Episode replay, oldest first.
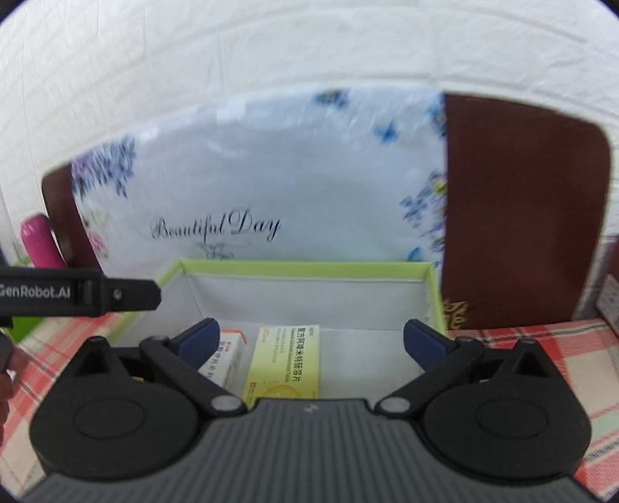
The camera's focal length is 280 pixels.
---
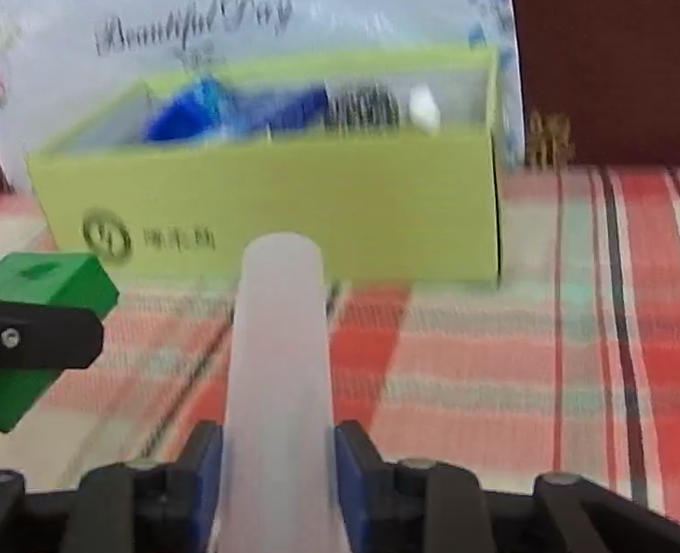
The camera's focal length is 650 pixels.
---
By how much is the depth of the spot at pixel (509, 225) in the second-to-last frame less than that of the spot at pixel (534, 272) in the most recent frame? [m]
0.121

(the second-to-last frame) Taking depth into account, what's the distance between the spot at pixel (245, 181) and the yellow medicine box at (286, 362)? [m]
0.172

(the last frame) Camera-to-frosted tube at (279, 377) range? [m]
0.145

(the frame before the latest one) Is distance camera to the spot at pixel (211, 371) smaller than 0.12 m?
no

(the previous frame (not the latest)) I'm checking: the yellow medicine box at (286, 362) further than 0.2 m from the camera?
yes

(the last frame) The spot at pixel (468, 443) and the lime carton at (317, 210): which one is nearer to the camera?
spot at pixel (468, 443)

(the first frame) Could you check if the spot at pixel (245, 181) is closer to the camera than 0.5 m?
yes

